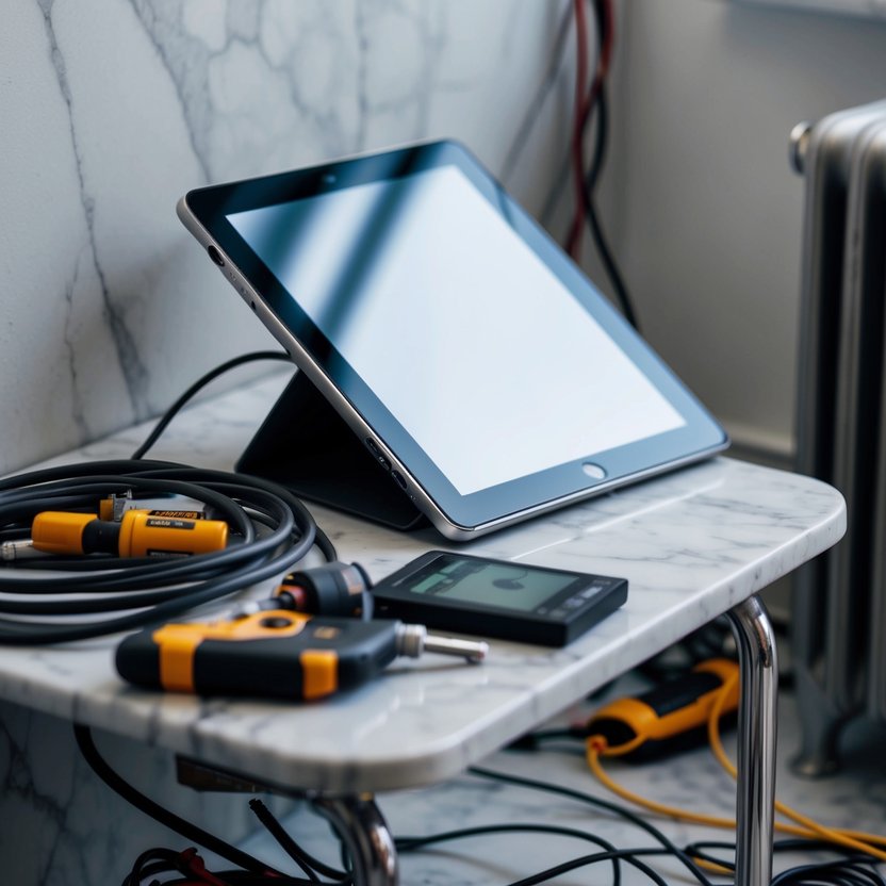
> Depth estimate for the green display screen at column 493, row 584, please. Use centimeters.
Depth: 99.0 cm.
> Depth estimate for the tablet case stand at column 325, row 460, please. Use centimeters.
Depth: 112.1 cm.
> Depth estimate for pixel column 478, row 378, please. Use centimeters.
Depth: 113.3 cm.
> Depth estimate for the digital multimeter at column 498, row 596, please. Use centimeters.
Depth: 97.5 cm.
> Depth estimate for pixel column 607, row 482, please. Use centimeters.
Depth: 111.4 cm.
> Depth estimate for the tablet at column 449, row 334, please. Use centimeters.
Depth: 114.2 cm.
